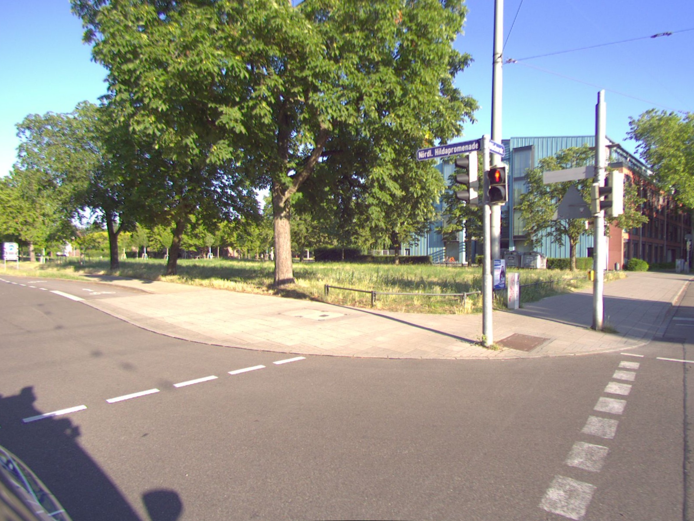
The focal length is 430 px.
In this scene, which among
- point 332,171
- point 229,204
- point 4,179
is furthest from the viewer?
point 4,179

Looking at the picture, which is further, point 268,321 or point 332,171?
point 332,171

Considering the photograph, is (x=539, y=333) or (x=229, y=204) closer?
(x=539, y=333)

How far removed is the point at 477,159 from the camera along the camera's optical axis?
7.05 m

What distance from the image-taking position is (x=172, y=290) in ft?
51.8

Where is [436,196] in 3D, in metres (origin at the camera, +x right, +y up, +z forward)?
(2.74, 1.89, 13.07)

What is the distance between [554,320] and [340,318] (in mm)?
4753

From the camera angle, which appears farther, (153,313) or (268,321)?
(153,313)

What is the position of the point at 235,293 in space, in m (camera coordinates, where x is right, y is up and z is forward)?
(-3.60, -1.05, 14.24)

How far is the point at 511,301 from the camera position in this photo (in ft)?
37.1

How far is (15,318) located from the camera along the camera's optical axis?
1003cm

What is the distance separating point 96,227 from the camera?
32170mm

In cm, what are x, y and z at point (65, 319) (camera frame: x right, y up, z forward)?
(-619, -127, 982)

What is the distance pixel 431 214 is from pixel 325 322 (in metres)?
6.12

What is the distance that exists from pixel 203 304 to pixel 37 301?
214 inches

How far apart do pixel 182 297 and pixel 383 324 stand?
7.62 metres

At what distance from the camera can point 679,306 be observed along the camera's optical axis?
43.6 ft

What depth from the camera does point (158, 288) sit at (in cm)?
1639

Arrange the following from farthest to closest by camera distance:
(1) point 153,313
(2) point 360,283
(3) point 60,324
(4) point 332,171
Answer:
(2) point 360,283
(4) point 332,171
(1) point 153,313
(3) point 60,324

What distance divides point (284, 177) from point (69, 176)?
1833 cm

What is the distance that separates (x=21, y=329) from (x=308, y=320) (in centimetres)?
554

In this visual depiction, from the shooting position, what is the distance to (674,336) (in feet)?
27.0

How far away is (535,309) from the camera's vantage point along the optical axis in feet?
36.3
